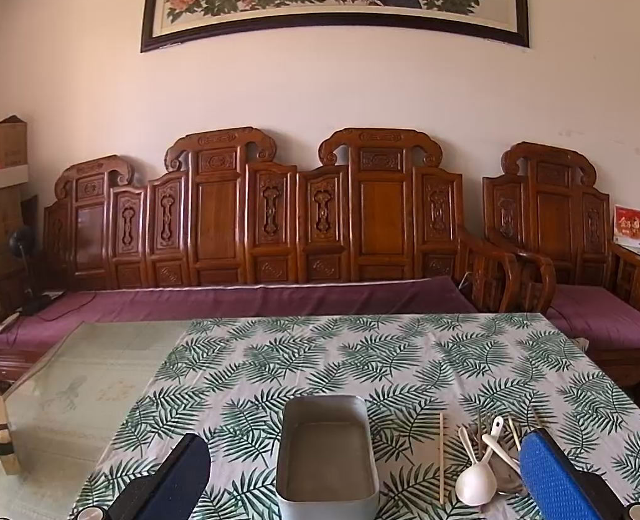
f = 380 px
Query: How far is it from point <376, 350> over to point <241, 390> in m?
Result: 0.30 metres.
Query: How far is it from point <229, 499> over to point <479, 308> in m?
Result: 1.11 metres.
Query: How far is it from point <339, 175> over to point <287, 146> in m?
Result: 0.27 metres.
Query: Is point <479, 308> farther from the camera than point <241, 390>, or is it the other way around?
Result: Point <479, 308>.
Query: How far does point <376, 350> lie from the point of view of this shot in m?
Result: 0.79 metres.
